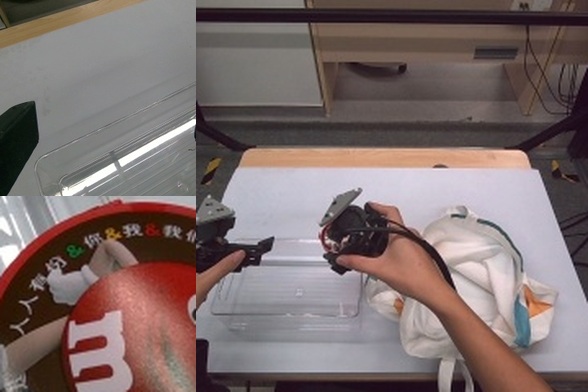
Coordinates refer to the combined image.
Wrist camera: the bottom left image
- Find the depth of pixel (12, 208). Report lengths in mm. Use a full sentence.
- The estimated depth of pixel (12, 208) from the camera is 281 mm.
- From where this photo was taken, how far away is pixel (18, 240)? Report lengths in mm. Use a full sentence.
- The range from the camera to pixel (18, 240) is 272 mm.
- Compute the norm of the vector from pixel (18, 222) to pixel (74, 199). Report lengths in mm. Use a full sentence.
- The segment joining pixel (18, 222) and pixel (74, 199) has a length of 42 mm.
